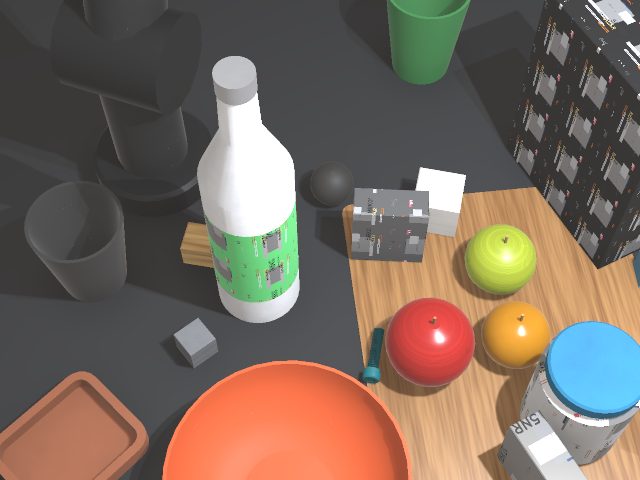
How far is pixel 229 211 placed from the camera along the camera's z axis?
0.75 metres

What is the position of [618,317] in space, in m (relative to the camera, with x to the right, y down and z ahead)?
(0.275, 0.072, 0.906)

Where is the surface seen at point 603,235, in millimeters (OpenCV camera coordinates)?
(259, -4, 898)

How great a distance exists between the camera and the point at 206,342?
0.87 m

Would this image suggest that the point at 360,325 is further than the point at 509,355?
Yes

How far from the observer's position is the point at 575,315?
2.978ft

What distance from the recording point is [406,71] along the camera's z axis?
1.04 metres

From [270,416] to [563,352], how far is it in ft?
0.83

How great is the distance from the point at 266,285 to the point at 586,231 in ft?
1.02

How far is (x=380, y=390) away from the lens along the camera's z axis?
2.852 ft

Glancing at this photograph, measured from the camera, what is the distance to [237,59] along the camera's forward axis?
0.68 meters

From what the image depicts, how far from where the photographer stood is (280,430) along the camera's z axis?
33.18 inches

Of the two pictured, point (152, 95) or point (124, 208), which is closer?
point (152, 95)

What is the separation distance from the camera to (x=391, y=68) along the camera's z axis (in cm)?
106.9

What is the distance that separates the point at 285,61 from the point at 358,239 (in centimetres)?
26.7

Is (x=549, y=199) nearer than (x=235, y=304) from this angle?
No

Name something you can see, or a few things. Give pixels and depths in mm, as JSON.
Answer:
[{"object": "cup", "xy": [79, 234], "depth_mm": 925}, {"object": "bolt", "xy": [374, 358], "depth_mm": 873}]

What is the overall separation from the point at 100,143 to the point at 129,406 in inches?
10.63
